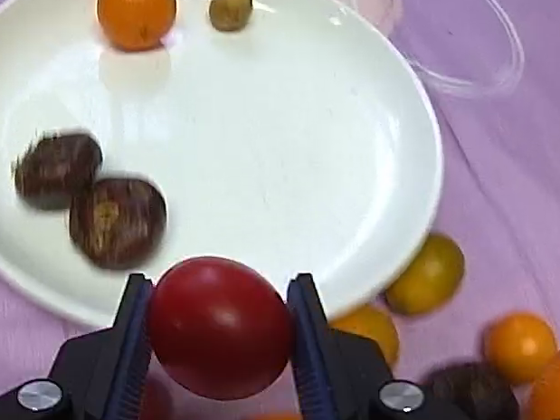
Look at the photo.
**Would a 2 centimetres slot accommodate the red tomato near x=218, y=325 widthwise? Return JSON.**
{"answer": false}

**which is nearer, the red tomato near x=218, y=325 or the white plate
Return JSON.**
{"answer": "red tomato"}

